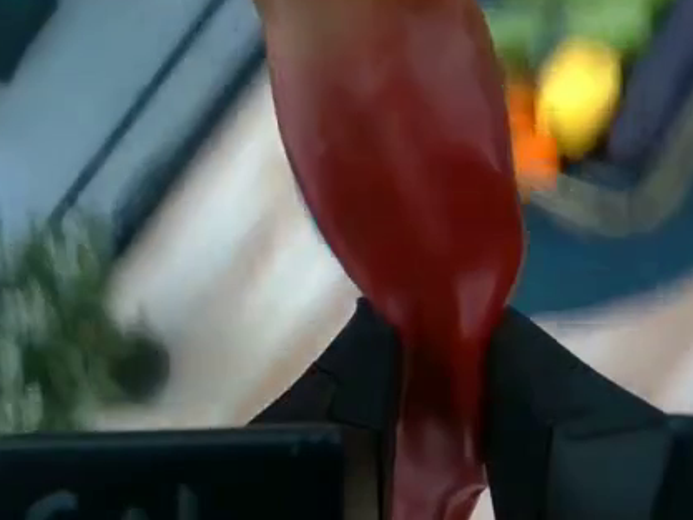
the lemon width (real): 4.4 centimetres.
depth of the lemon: 30.7 centimetres.
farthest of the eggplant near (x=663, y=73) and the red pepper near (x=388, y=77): The eggplant.
